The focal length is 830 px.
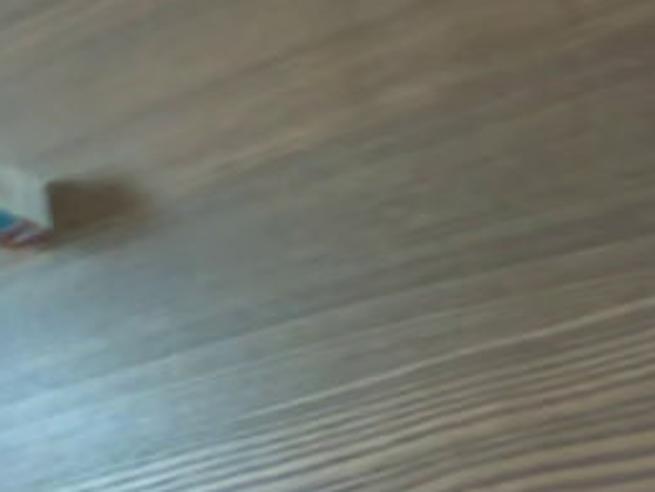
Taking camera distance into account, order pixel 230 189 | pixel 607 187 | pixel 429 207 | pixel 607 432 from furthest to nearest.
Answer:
pixel 230 189, pixel 429 207, pixel 607 187, pixel 607 432

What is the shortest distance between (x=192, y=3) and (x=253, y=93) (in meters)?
0.075

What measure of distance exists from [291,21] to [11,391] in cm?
24.2

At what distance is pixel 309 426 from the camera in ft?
1.222

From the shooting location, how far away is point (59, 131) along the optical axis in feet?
1.520

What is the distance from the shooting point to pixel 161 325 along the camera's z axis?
1.344 feet

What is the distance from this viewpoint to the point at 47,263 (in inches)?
17.37

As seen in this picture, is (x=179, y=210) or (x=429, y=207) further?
(x=179, y=210)

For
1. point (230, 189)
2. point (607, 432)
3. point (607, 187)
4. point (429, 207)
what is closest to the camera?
point (607, 432)

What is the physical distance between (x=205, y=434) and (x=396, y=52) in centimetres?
20.6

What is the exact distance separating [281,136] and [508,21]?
0.406 ft

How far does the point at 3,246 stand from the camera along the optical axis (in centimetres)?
44.7

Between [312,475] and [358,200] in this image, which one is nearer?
[312,475]

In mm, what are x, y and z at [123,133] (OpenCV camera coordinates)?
(-113, -62, 448)

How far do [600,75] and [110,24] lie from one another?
27.5 cm

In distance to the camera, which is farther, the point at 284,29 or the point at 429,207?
the point at 284,29

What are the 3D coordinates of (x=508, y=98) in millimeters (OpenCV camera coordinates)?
(83, -69, 383)

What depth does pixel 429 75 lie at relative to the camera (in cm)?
39.9

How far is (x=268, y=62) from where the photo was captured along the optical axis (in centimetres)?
43.1

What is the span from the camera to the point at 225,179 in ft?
1.377

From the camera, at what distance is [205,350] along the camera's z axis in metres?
0.398

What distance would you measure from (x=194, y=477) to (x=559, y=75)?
248 mm

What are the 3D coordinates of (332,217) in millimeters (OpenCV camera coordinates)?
(2, -14, 395)
